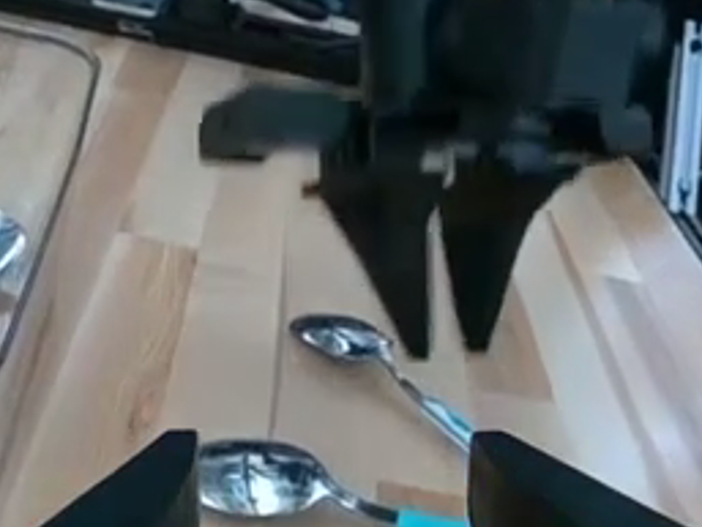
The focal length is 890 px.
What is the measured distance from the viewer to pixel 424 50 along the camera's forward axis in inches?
10.90

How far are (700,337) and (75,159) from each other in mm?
359

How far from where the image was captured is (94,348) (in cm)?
36.1

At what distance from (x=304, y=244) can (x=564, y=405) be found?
0.515 ft

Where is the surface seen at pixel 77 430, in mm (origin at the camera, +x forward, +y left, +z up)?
(318, 102, -62)

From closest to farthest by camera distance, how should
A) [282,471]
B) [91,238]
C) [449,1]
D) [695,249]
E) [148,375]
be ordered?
[449,1] → [282,471] → [148,375] → [91,238] → [695,249]

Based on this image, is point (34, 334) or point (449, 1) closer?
point (449, 1)

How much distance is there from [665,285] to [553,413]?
17.6 centimetres

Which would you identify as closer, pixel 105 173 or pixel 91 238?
pixel 91 238

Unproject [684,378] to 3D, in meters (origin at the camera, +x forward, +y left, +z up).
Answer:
(0.460, -0.165, -0.058)

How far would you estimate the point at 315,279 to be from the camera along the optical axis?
1.477 feet

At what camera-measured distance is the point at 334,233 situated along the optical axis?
498 mm

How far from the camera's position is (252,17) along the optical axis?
72.1cm

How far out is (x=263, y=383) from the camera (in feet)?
1.22

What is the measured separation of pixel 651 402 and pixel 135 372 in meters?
0.24

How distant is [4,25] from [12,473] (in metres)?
0.43

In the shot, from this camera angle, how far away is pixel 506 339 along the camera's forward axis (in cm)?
44.8

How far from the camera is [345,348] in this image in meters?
0.40

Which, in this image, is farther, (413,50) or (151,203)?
(151,203)

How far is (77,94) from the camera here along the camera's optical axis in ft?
1.86

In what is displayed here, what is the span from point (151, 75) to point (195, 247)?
23.0 cm

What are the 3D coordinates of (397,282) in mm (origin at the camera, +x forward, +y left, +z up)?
(325, -16, -7)

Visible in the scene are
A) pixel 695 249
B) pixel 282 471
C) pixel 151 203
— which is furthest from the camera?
pixel 695 249
